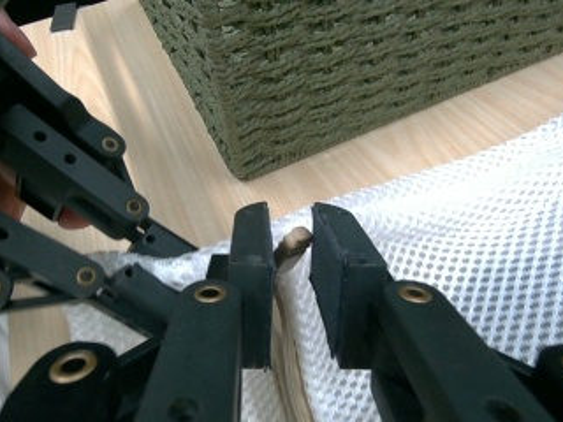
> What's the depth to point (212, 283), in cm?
Approximately 6.9 centimetres
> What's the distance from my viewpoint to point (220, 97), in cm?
Approximately 17.3 centimetres
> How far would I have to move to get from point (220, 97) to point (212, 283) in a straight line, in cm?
Approximately 12.3 centimetres
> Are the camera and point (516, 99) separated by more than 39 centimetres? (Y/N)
N
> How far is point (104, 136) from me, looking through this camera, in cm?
Approximately 11.8 centimetres
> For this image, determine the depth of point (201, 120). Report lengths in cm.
Approximately 26.4 centimetres
